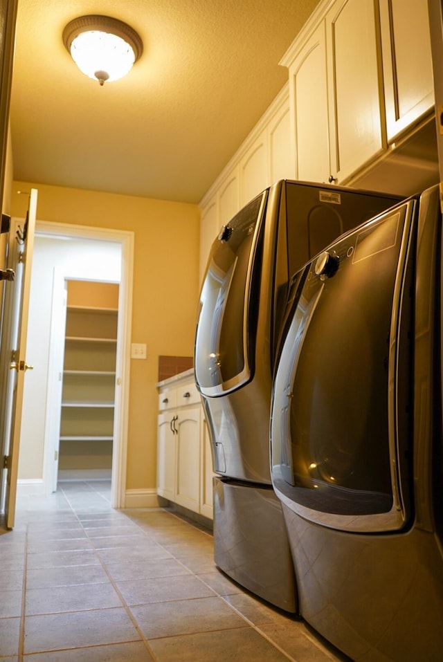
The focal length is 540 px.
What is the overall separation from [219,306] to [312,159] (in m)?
0.85

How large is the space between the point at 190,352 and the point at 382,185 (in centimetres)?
233

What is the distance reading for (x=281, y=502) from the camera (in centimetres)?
142

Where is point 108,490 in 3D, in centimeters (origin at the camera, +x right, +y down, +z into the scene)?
(-98, 138, 471)

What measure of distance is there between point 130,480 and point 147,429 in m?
0.36

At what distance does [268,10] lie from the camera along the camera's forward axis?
2.29 metres

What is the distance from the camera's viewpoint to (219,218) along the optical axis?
3738mm

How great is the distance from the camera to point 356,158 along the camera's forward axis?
1.89 metres

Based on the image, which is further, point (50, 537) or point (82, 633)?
point (50, 537)

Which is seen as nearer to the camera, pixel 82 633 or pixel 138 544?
pixel 82 633

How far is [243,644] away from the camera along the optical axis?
1.30 metres

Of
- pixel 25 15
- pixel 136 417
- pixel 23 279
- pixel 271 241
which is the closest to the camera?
pixel 271 241

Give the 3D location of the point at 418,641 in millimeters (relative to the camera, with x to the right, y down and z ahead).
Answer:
(329, 519, 903)

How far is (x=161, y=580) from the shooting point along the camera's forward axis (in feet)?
6.12

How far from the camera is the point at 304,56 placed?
2.32 metres

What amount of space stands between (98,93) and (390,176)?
5.52ft

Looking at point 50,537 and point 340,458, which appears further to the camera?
point 50,537

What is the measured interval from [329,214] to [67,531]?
6.95ft

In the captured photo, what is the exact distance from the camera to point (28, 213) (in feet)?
10.3

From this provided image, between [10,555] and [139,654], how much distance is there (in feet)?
4.10

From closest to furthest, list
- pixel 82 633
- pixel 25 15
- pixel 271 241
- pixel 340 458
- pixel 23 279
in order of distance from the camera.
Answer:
pixel 340 458 < pixel 82 633 < pixel 271 241 < pixel 25 15 < pixel 23 279

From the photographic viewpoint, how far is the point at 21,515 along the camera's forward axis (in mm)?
3332

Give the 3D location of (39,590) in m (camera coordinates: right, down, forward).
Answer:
(-0.59, 0.84, 1.75)
